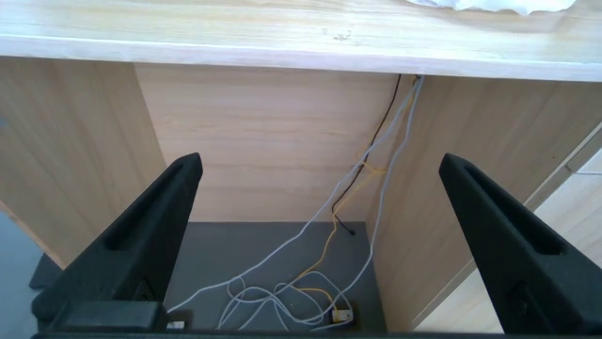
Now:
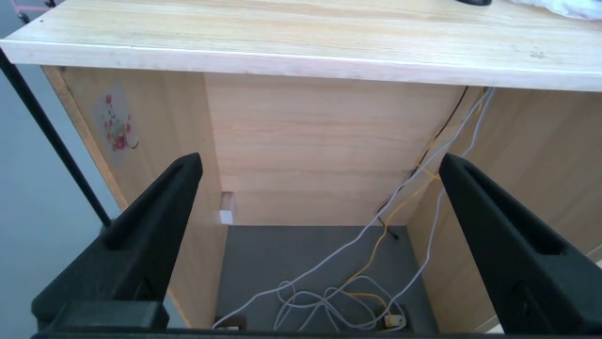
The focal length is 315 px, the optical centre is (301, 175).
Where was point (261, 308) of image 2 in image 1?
[208, 302]
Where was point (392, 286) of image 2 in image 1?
[341, 281]
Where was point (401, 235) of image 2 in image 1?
[358, 231]
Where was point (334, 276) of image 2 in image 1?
[285, 271]
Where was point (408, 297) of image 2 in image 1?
[358, 292]
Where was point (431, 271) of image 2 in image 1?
[381, 267]
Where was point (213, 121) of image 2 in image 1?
[150, 115]
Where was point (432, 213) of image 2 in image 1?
[381, 208]
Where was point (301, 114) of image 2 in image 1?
[237, 108]
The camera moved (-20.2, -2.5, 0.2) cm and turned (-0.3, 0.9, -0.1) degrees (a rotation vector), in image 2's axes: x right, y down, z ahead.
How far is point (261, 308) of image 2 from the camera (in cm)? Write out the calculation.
In image 1: (208, 302)
Lens distortion: small
Without the rotation = (208, 302) rotated by (0.3, -0.9, 0.1) degrees = (203, 301)
Parallax in x = 203 − 261 = -58 px
Pixels from centre = 203 − 301 = -98 px
Depth = (focal length × move right − pixels from centre × move ahead) / parallax = (315 × (-20.2) − (-98) × 0.2) / (-58) = (-6363 − (-19.6)) / (-58) = -6343.4 / (-58) = 109.4 cm
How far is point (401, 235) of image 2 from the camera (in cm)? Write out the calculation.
In image 1: (358, 231)
Lens distortion: small
Without the rotation = (358, 231) rotated by (0.3, -0.9, 0.1) degrees = (353, 229)
Parallax in x = 353 − 401 = -48 px
Pixels from centre = 353 − 301 = 52 px
Depth = (focal length × move right − pixels from centre × move ahead) / parallax = (315 × (-20.2) − 52 × 0.2) / (-48) = (-6363 − 10.4) / (-48) = -6373.4 / (-48) = 132.8 cm
